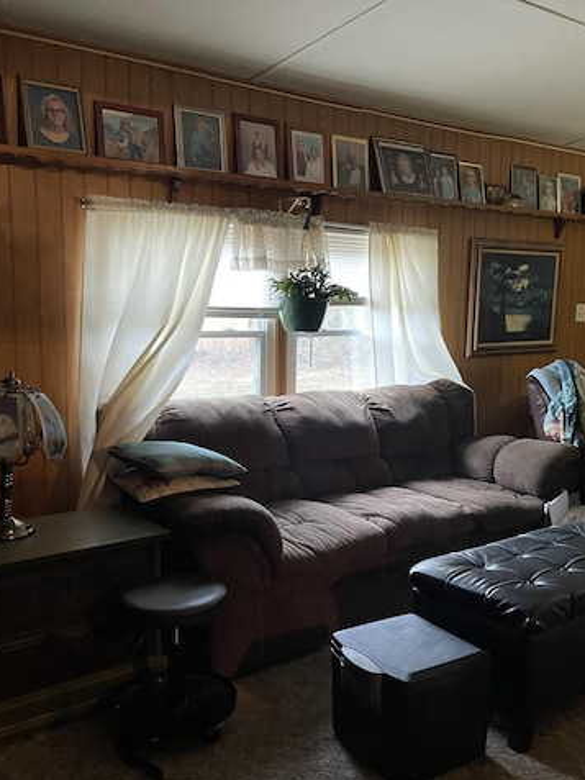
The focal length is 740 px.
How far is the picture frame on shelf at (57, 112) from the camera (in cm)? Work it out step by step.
Opposite edges: (52, 84), (52, 149)
True span: about 26.7 cm
Span in the image = 149 - 84 = 65 px
Distance = focal length * true span / span in the image = 740 * 26.7 / 65 = 304.0 cm
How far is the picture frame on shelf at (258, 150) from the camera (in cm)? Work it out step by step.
Opposite edges: (258, 117), (258, 176)
True span: about 28.8 cm
Span in the image = 176 - 117 = 59 px
Distance = focal length * true span / span in the image = 740 * 28.8 / 59 = 361.2 cm
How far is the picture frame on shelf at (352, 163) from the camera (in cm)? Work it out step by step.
Opposite edges: (350, 136), (350, 190)
True span: about 28.7 cm
Span in the image = 190 - 136 = 54 px
Distance = focal length * true span / span in the image = 740 * 28.7 / 54 = 393.3 cm
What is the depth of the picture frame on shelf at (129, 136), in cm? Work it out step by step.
Opposite edges: (95, 131), (163, 131)
True span: about 29.8 cm
Span in the image = 163 - 95 = 68 px
Distance = focal length * true span / span in the image = 740 * 29.8 / 68 = 324.3 cm
